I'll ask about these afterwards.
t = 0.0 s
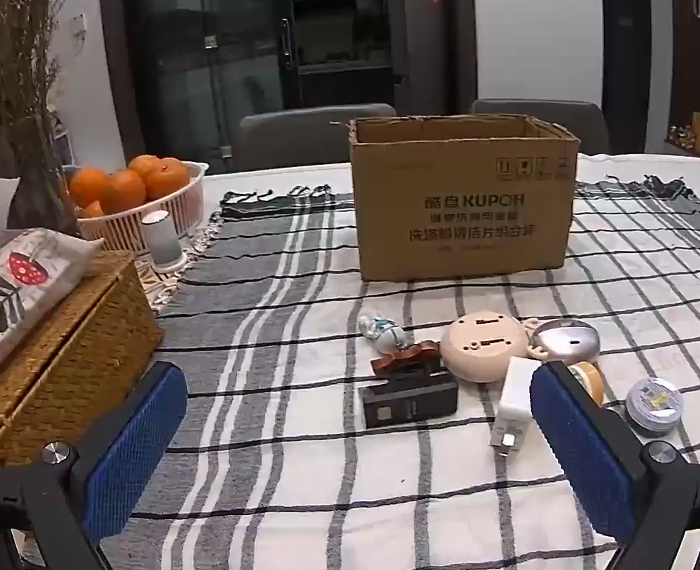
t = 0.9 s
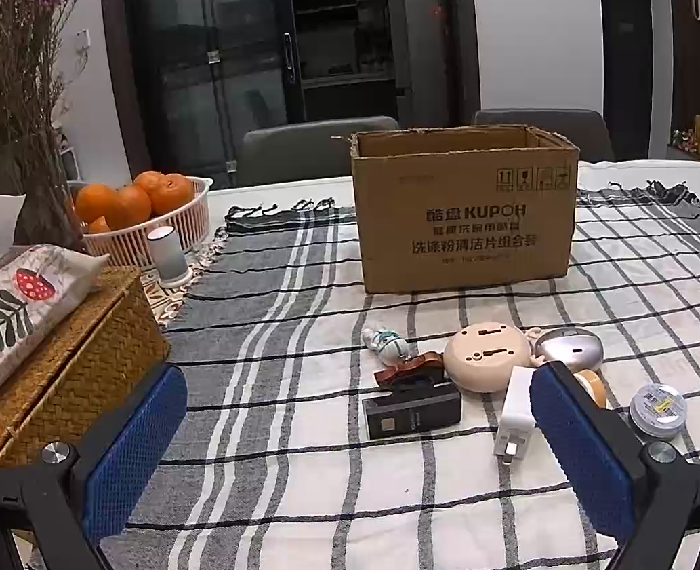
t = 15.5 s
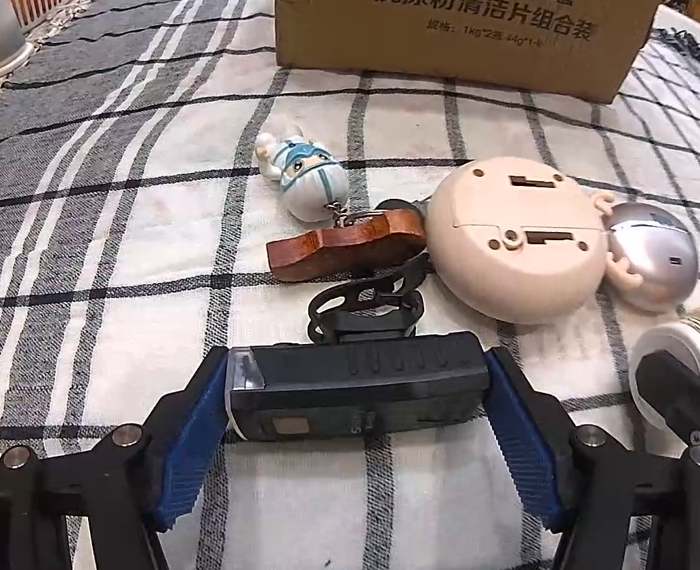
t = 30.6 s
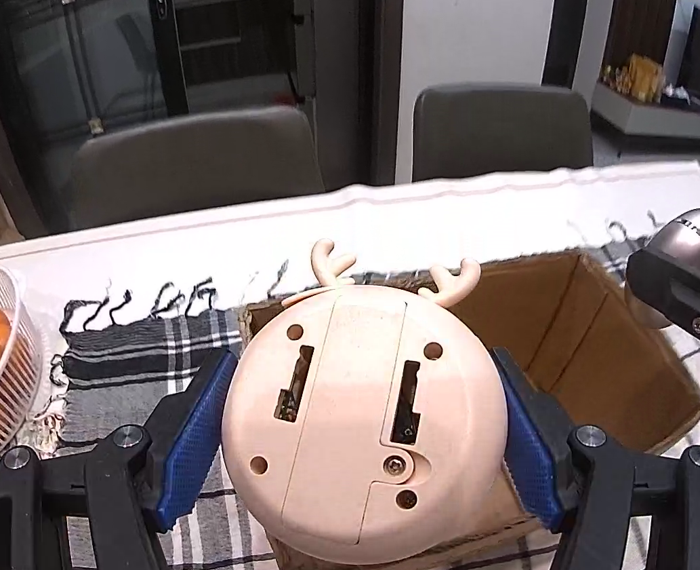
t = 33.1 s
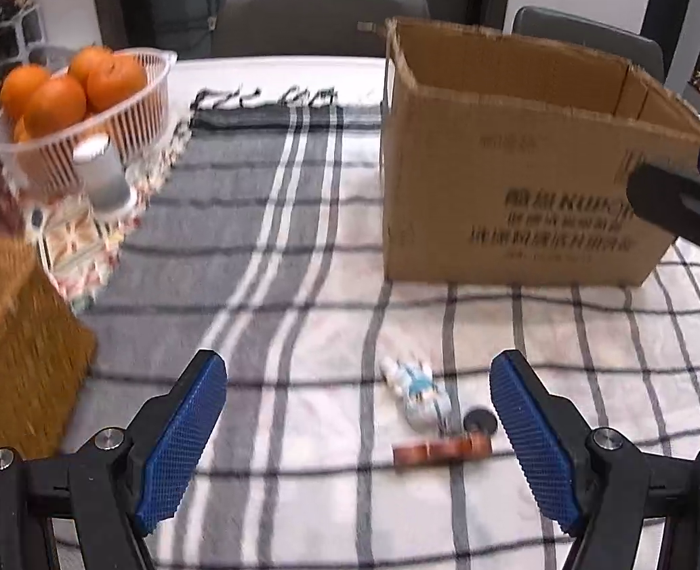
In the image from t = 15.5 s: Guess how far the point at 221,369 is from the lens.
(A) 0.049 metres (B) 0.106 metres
B
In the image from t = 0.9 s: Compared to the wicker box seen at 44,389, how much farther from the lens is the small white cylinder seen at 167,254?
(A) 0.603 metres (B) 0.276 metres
B
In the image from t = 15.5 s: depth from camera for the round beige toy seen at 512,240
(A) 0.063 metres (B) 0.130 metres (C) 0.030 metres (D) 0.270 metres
B
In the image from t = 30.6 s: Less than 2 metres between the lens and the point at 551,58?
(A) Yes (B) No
B
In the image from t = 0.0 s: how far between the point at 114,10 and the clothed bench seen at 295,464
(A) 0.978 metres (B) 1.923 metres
B
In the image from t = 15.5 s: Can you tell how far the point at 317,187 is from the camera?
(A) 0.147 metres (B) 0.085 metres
A
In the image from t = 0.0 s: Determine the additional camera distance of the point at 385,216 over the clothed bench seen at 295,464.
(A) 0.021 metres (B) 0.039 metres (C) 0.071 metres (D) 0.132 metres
D
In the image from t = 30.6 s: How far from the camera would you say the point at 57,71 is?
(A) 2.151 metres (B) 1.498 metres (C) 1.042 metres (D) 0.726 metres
C
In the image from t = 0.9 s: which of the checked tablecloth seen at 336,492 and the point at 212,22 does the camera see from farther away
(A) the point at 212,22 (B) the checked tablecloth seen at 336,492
A
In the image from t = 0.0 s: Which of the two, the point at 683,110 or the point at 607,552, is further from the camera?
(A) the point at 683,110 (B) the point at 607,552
A
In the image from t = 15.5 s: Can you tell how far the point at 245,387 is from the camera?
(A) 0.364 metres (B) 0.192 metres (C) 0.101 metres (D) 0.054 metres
C
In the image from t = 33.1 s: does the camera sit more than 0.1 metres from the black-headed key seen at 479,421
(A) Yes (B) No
A
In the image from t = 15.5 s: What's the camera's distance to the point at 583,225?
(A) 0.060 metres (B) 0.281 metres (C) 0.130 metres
C
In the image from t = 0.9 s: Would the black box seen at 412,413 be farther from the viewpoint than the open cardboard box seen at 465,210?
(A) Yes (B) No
B
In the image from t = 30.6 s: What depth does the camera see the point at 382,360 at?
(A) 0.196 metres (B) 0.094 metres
B
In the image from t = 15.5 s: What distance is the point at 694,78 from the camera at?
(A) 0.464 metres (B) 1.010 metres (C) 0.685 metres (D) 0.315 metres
D
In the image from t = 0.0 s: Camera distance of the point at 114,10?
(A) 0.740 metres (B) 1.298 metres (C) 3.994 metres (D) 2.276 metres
B
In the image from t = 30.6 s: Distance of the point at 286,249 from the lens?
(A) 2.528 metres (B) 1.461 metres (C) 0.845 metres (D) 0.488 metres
D
